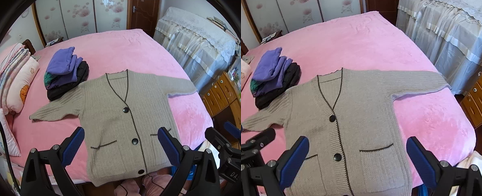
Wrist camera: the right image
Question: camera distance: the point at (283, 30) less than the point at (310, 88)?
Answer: no

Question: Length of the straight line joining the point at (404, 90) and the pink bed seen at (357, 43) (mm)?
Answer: 527 millimetres

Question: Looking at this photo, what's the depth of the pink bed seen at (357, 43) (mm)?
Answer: 847 millimetres

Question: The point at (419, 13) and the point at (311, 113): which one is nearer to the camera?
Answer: the point at (311, 113)

